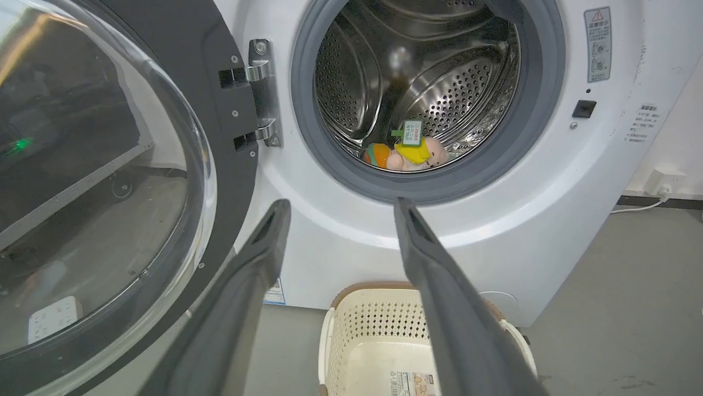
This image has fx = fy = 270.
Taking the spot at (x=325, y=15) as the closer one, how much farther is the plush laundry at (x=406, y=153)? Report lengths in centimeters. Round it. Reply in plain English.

Close to 21 centimetres.

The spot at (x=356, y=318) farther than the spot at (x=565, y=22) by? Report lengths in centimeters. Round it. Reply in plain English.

Close to 25 centimetres.

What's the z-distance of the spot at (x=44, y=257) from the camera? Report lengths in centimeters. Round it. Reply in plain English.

Estimated at 24 centimetres.

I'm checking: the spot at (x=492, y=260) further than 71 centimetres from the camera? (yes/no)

No.

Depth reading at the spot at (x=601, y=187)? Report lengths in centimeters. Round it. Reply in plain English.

36 centimetres, roughly.

